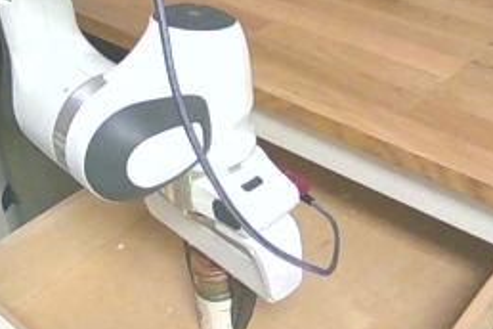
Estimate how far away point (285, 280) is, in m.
0.656
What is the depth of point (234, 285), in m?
0.723
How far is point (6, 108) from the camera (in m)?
0.620
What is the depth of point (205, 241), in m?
0.717
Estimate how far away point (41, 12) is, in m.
0.587
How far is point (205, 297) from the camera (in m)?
0.782
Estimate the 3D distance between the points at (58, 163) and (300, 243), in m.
0.221
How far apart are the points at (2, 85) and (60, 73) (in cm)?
5.7
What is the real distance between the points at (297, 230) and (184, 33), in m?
0.204
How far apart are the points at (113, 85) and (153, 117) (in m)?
0.045
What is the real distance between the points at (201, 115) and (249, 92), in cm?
7.1
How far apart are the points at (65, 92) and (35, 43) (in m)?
0.051
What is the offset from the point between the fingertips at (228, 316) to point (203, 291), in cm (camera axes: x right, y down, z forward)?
-2.6, -2.7, -0.5
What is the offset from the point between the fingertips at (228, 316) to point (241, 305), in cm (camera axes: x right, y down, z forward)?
1.5, -2.6, -5.1
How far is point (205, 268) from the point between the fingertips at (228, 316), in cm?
6.3
